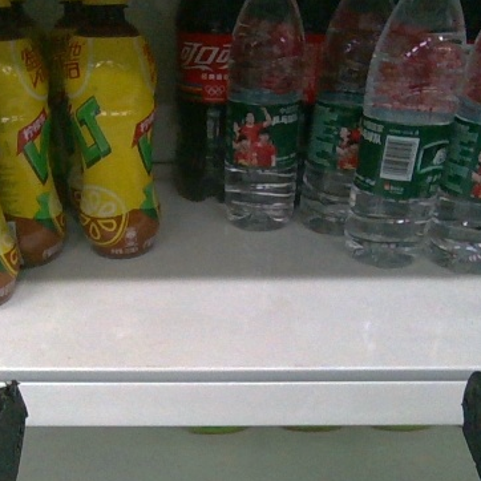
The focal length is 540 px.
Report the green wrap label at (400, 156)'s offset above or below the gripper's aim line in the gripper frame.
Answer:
Down: 1.7 in
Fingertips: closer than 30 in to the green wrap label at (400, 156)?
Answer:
Yes
